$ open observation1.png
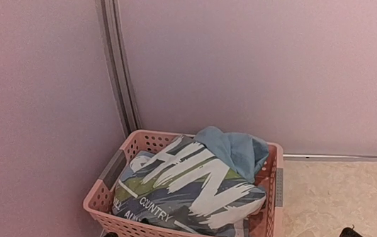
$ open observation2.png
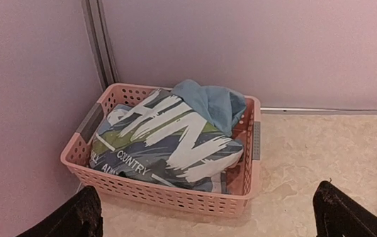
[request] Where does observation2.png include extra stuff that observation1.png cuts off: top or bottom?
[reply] Bottom.
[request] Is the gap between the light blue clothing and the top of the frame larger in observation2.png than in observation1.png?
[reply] No.
